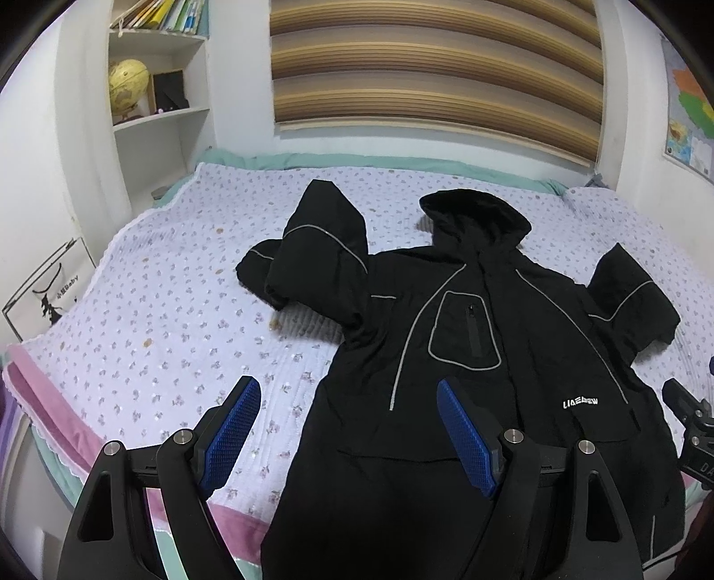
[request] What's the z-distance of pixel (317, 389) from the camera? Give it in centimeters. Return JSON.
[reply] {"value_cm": 29.8}
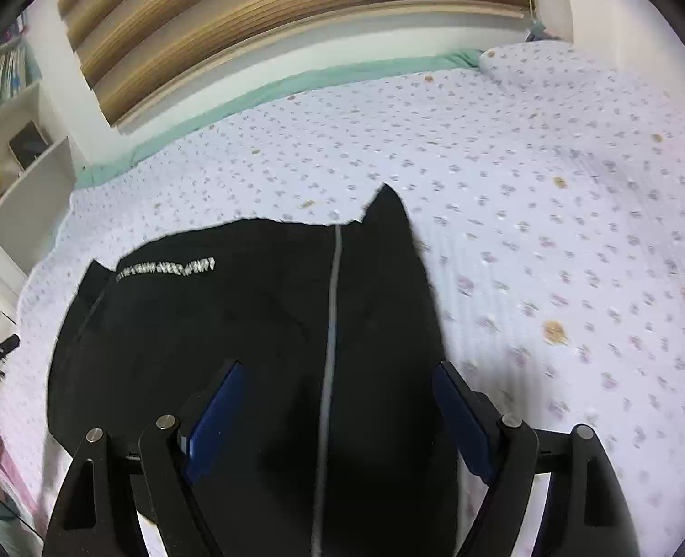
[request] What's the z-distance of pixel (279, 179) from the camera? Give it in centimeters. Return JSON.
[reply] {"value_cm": 41.7}
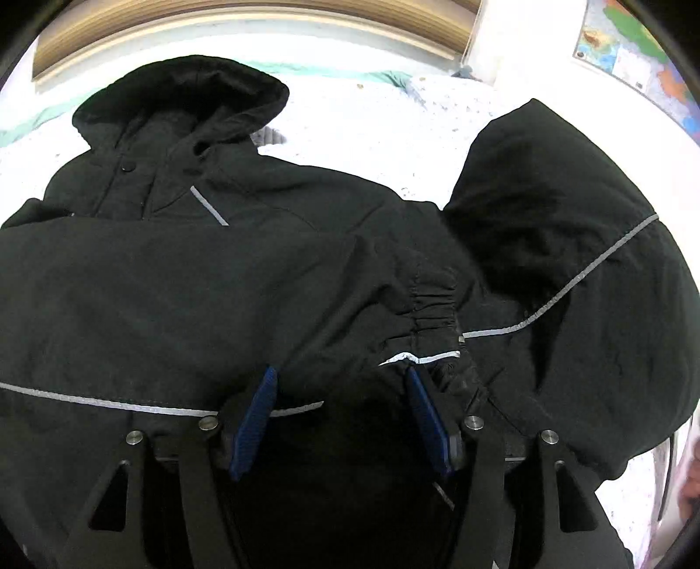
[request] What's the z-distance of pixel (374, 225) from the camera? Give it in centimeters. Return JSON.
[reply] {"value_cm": 18.0}
